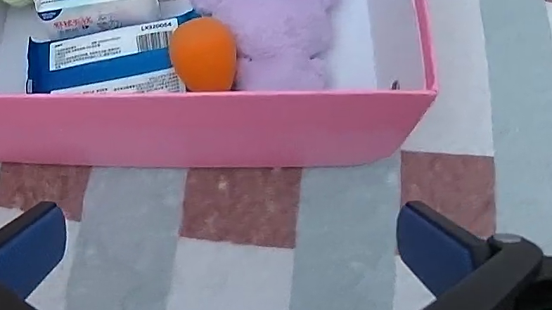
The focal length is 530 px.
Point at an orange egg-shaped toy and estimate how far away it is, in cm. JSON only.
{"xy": [203, 46], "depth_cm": 30.7}
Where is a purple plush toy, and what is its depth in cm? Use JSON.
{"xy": [277, 20], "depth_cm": 32.6}
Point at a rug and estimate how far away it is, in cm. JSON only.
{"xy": [543, 138], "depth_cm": 32.5}
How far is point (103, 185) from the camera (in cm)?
32.8
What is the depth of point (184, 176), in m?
0.329
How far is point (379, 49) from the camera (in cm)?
34.2
